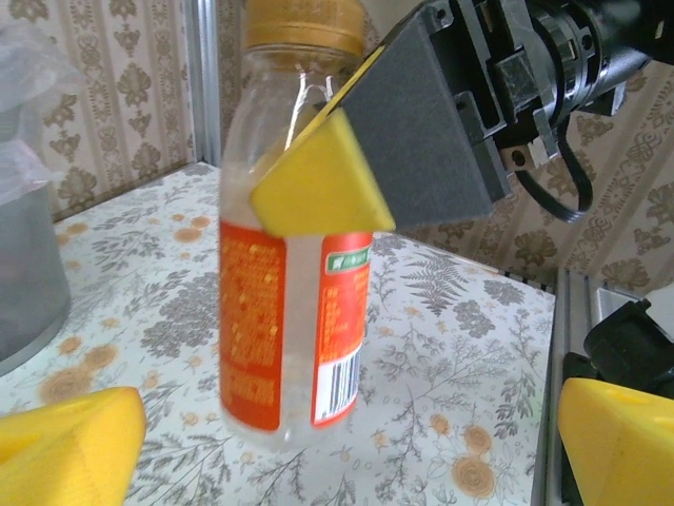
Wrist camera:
From the camera's viewpoint, the farther of the orange-labelled bottle at (295, 316) and the spot at pixel (631, 157) is the spot at pixel (631, 157).
The distance between the lens and the spot at pixel (86, 436) is 0.074 m.
From where the picture was taken, the spot at pixel (638, 415) is about 0.071 m away.
A straight line from the orange-labelled bottle at (295, 316) to the spot at pixel (638, 415) would be 0.092 m long.
In this image, the spot at pixel (486, 304) is behind the spot at pixel (330, 125) by roughly 0.481 m.
The distance of the spot at pixel (475, 83) from the spot at pixel (425, 269) is about 0.525 m.
In this photo, of the spot at pixel (425, 269) and the spot at pixel (475, 83), the more distant one is the spot at pixel (425, 269).
